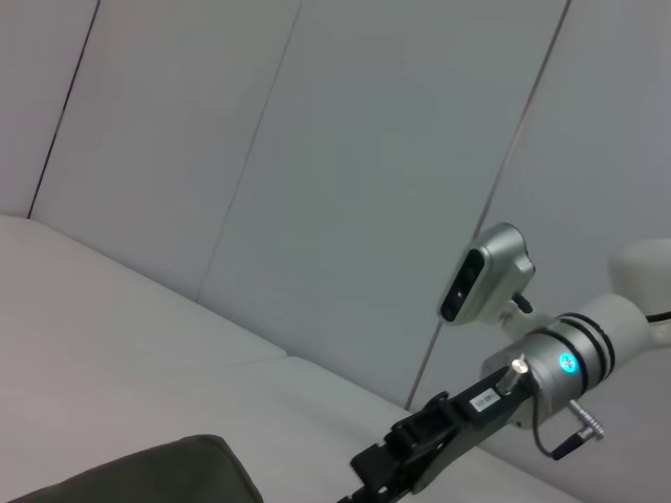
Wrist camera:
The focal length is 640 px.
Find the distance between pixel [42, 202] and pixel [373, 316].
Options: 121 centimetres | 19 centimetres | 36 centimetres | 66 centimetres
66 centimetres
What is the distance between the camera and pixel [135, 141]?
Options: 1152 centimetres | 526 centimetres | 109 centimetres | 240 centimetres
109 centimetres
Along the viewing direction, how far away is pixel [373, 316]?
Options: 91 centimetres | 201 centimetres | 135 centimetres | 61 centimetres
91 centimetres
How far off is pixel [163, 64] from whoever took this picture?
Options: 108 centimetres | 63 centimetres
108 centimetres
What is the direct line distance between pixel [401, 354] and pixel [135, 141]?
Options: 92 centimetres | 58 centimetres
58 centimetres
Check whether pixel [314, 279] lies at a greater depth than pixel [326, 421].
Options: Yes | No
Yes
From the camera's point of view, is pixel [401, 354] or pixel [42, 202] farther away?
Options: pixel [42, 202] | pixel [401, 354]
pixel [42, 202]
